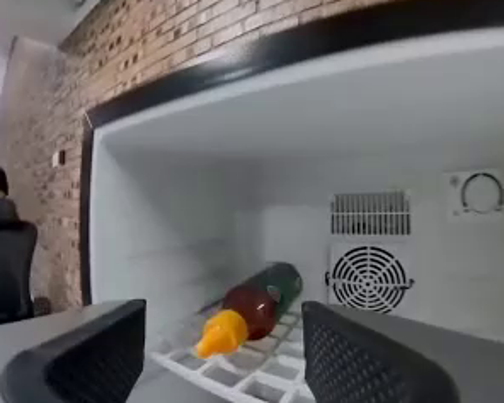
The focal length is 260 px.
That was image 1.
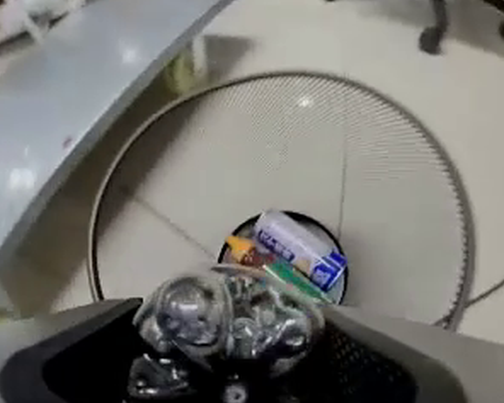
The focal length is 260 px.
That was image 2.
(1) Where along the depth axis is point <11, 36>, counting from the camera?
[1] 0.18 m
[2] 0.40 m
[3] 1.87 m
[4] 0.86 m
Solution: [4]
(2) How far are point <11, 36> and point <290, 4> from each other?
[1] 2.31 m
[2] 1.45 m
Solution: [2]
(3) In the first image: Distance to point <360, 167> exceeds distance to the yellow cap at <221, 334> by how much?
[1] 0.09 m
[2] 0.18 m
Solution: [1]
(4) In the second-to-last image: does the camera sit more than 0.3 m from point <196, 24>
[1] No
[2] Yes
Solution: [2]
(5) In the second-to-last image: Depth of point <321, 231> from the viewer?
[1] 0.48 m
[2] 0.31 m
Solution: [2]
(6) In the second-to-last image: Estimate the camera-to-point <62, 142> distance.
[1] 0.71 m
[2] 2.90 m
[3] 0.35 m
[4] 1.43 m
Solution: [4]
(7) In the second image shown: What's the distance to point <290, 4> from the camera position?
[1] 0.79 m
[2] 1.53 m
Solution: [1]
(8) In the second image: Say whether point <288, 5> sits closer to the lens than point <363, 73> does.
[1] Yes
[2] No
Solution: [2]
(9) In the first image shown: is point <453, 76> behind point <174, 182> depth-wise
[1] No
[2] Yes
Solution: [1]
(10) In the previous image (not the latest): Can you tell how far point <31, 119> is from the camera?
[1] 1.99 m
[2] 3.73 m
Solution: [1]
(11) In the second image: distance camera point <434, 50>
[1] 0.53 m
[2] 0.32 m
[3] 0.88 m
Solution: [1]
